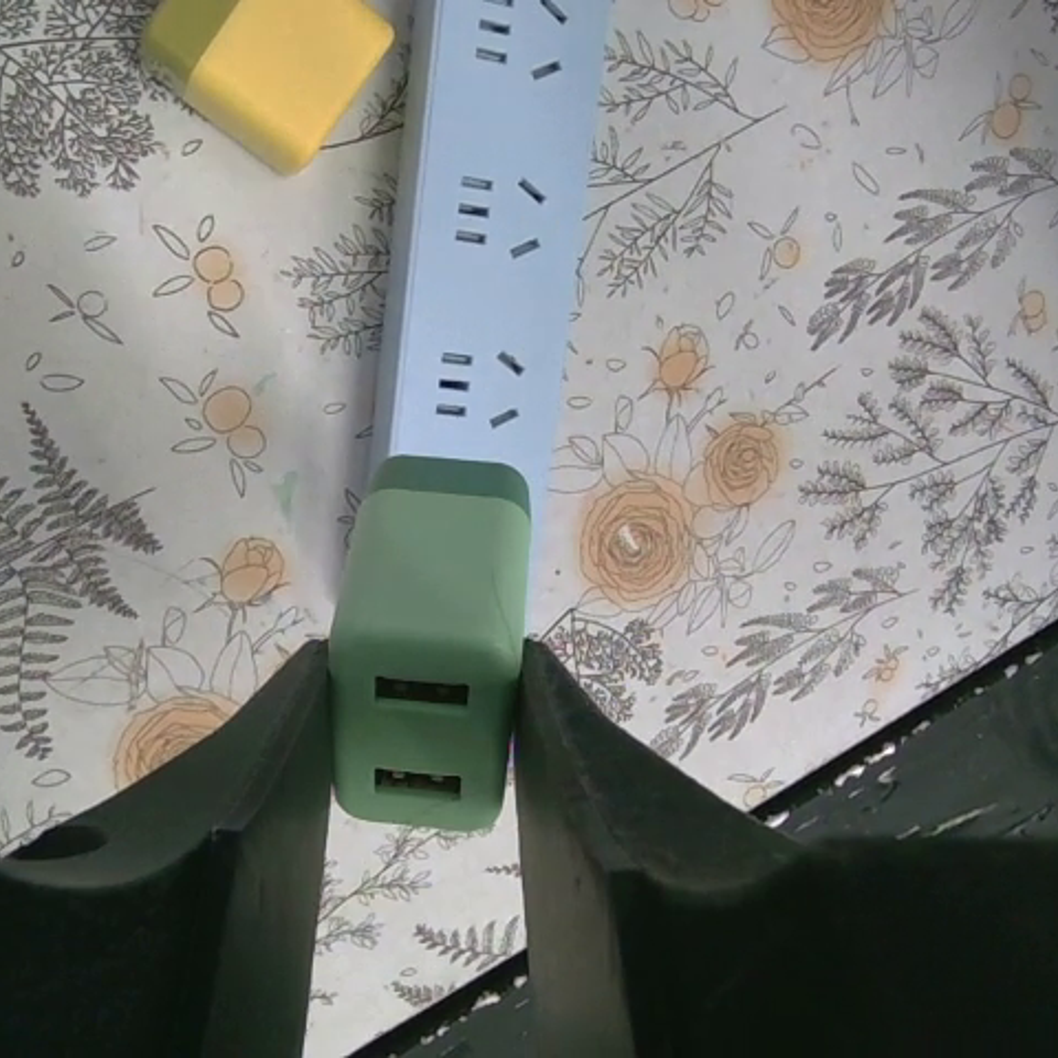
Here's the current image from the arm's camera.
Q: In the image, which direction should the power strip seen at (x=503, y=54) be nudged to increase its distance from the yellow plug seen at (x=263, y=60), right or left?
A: Right
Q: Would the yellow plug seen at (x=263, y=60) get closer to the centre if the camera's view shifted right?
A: No
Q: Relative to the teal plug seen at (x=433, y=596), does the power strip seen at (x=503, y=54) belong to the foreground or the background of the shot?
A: The background
